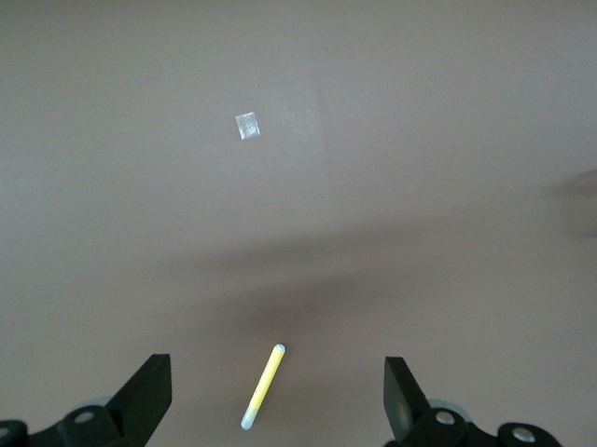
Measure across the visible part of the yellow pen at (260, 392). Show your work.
True size ≈ 13.8 cm
Opposite edges: (244, 430), (282, 343)
Size in the image = √((282 - 244)² + (430 - 343)²) = 95 px
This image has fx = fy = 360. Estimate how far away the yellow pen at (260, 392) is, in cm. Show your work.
Distance = focal length · true size / size in the image = 360 · 13.8 / 95 = 52.3 cm
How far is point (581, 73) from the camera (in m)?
0.459
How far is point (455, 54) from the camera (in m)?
0.450
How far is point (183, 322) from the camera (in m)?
0.489
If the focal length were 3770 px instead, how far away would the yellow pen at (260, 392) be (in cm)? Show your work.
Distance = focal length · true size / size in the image = 3770 · 13.8 / 95 = 547.6 cm
